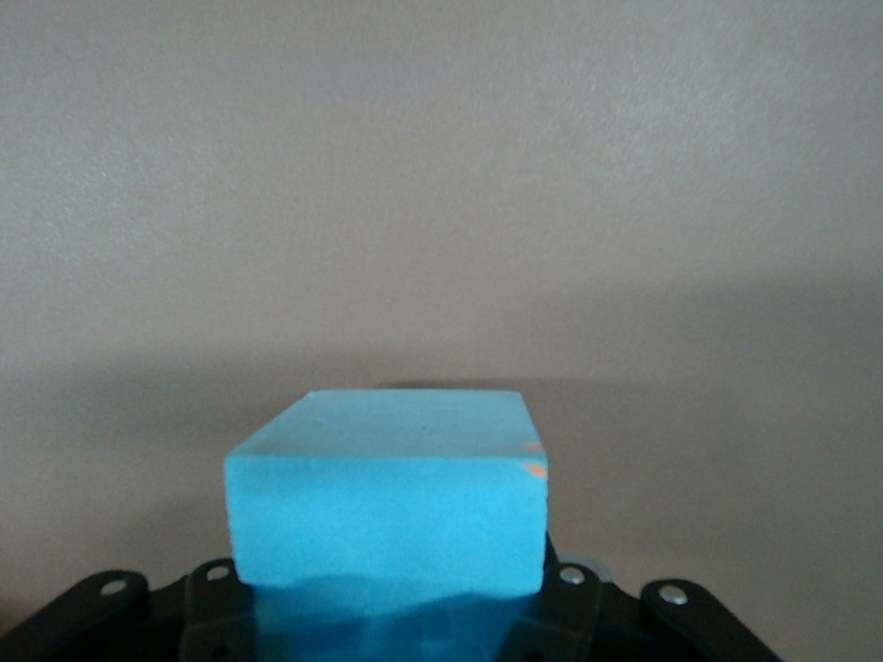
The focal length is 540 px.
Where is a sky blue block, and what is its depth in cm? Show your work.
Pixel: (378, 502)
Edge pixels: (228, 504), (545, 504)
Size in pixels = 545 - 228 = 317 px
Actual size: about 5.7 cm
Distance = focal length * actual size / size in pixels = 540 * 5.7 / 317 = 9.7 cm
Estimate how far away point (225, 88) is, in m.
0.168
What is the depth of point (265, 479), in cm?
9.5
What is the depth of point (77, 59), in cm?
16.6
